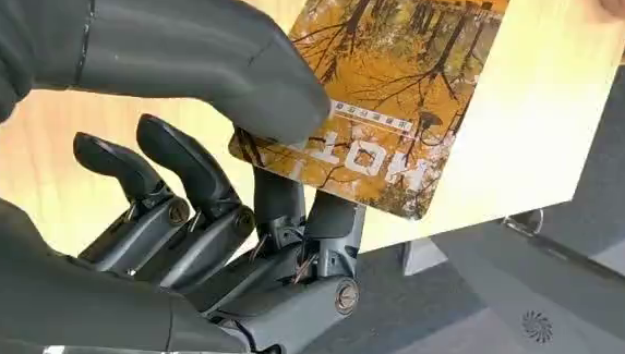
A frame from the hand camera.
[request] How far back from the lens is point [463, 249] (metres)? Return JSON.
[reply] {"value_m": 1.46}
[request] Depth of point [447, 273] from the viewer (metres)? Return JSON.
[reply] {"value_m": 1.90}
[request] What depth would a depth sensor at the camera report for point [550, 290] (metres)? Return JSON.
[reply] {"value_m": 1.25}
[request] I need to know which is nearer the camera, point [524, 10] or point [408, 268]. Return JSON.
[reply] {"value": "point [524, 10]"}
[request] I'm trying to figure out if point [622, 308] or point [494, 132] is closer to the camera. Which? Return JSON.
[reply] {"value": "point [494, 132]"}
